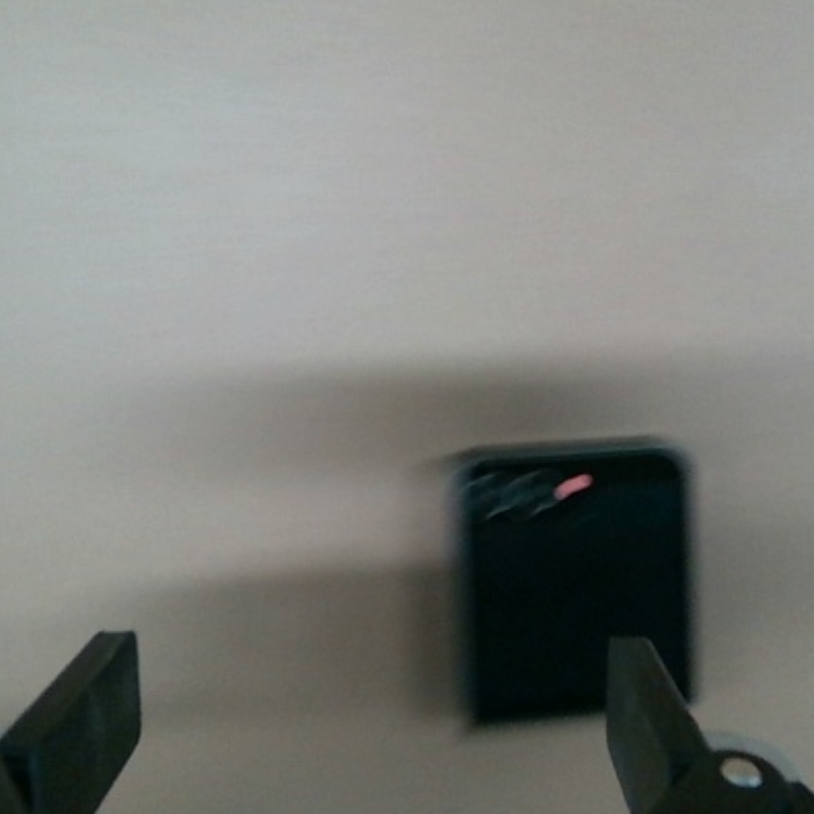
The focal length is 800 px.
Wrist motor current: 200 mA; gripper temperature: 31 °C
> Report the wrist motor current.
200 mA
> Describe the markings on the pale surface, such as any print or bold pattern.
It looks plain, with only soft shadows across it.
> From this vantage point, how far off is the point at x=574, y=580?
213 mm.
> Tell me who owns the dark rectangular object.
Can't tell from the photo.
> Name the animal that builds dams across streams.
The beaver
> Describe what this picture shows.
A black rectangular object with rounded corners and a small pinkish-red piece near its top edge sits on a pale surface, with dark gripper fingers at the bottom of the view.
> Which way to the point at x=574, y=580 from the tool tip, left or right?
Right.
